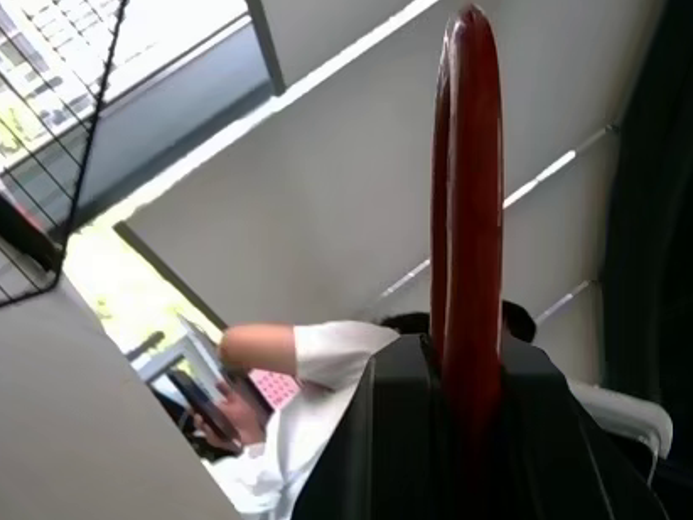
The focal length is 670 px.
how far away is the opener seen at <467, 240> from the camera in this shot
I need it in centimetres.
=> 7.5 centimetres
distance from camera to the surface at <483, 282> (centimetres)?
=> 7.5 centimetres
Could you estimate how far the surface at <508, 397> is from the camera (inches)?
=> 2.9 inches
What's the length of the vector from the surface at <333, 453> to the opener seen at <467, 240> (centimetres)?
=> 2.8 centimetres
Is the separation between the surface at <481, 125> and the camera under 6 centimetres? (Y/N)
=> N
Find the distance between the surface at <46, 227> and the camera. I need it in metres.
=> 0.616 metres
